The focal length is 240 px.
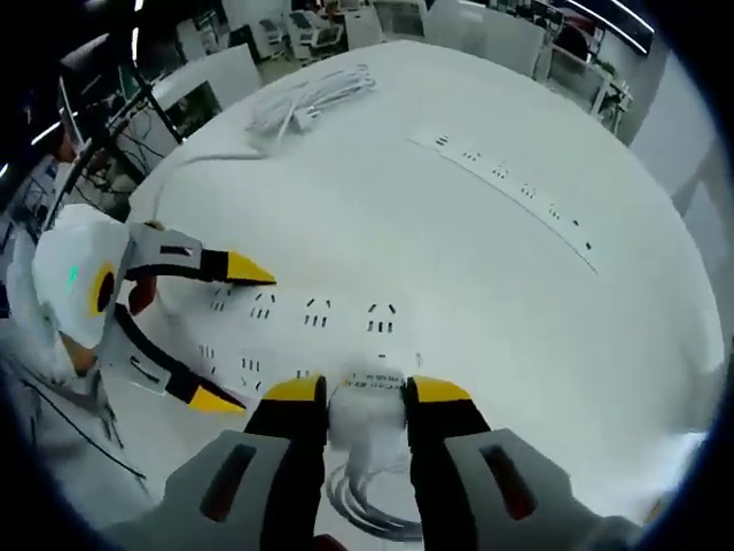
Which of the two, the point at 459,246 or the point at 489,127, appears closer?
the point at 459,246

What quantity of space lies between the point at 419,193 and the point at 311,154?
5.90 inches

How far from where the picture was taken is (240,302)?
175 mm

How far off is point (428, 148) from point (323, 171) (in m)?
0.132

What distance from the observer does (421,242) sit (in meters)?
0.216

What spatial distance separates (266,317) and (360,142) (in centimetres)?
24.0

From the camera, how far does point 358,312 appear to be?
177mm

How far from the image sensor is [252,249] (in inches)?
9.04

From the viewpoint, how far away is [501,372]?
0.165 meters

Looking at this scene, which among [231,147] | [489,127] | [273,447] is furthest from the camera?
[231,147]

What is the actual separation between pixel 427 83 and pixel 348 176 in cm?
31.7

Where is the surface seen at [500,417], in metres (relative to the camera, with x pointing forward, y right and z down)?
(0.151, 0.110, 0.116)

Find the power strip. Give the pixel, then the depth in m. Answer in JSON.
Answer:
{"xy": [310, 333], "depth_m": 0.162}

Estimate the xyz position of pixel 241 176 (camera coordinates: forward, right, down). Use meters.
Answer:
(0.280, -0.170, -0.134)

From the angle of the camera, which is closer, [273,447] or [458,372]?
[273,447]

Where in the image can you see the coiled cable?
[367,505]

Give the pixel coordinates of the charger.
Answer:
[367,403]

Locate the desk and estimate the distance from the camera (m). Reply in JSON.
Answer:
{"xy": [459, 287], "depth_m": 0.197}

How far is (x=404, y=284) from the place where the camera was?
20.2cm

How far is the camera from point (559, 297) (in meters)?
0.182

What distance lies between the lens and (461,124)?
28.9 centimetres
